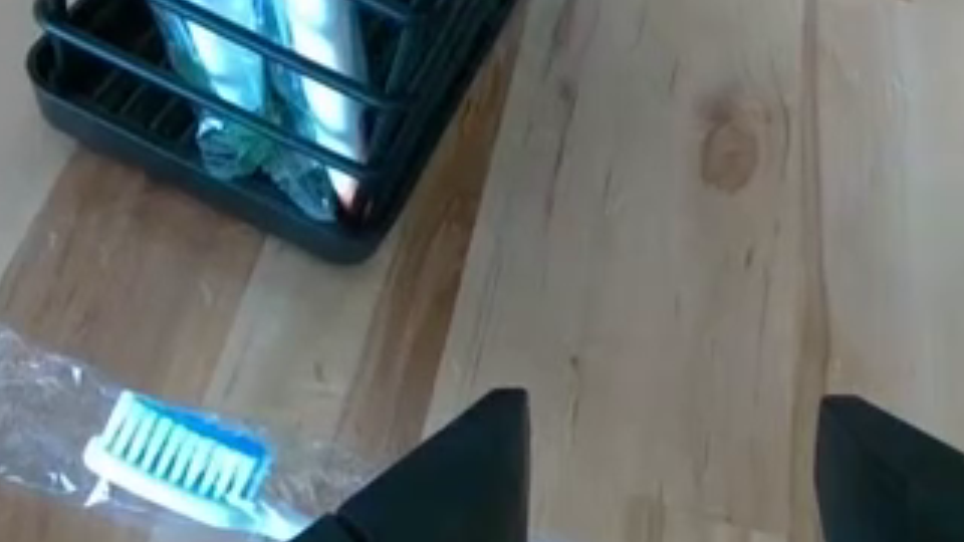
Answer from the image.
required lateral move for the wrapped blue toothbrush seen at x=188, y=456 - Left
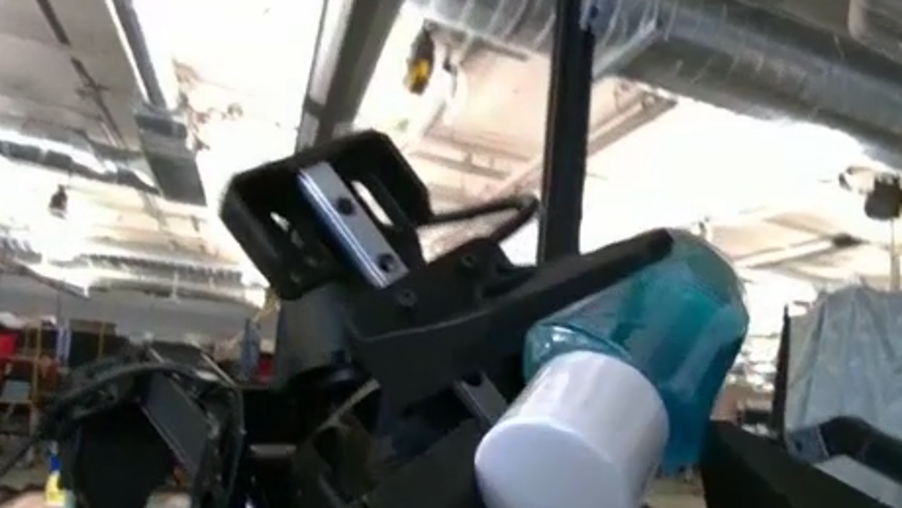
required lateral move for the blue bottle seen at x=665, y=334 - Right
